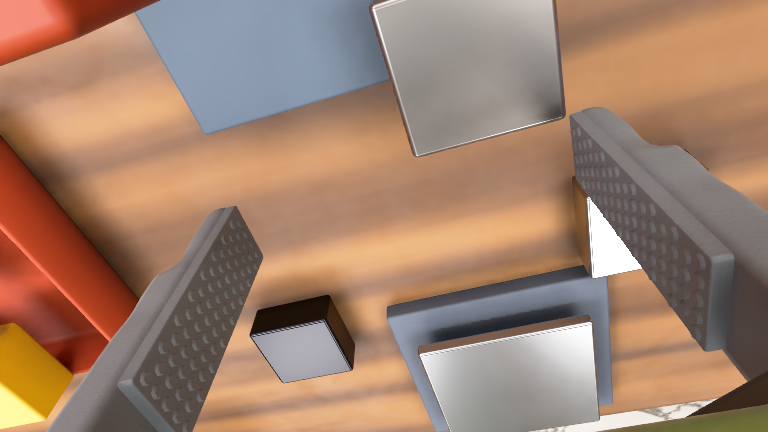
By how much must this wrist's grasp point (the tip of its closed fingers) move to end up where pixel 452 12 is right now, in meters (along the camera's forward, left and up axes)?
(-0.019, -0.013, 0.049)

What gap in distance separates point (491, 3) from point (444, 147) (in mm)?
44

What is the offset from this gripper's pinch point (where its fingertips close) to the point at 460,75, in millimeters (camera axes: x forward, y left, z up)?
(-9, -17, 34)

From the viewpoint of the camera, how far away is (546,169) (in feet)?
0.768

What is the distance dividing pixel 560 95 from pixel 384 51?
0.055 m

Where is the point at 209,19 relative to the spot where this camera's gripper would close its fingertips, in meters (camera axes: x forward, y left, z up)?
(0.021, 0.068, 0.063)

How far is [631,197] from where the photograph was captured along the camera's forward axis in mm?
100

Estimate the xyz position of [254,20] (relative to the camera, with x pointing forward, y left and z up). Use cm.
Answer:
(16.7, 4.7, 7.0)

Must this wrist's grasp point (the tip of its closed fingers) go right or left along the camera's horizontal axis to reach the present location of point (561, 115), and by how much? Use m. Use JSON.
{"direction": "right", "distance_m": 0.050}

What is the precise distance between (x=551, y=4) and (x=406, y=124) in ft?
0.171

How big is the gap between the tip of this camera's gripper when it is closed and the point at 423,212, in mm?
105

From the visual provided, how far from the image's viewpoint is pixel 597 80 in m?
0.208

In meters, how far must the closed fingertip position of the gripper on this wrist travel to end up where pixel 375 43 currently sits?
0.062

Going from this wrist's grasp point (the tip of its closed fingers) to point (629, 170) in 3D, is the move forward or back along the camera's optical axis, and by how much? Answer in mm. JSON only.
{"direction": "back", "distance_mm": 47}

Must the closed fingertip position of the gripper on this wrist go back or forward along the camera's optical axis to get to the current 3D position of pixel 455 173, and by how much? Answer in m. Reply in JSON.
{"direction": "forward", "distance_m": 0.090}

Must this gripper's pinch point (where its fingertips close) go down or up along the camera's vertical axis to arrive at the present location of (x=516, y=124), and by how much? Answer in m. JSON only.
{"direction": "up", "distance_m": 0.021}

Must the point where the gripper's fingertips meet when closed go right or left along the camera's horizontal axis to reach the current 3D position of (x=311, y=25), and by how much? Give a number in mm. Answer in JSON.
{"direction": "left", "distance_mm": 32}

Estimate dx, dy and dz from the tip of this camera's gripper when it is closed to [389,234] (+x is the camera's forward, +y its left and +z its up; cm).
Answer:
(11.3, 0.2, -1.8)

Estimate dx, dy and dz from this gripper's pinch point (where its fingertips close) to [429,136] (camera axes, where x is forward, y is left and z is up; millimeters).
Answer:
(2, -9, 18)

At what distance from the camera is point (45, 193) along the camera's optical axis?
0.790 ft
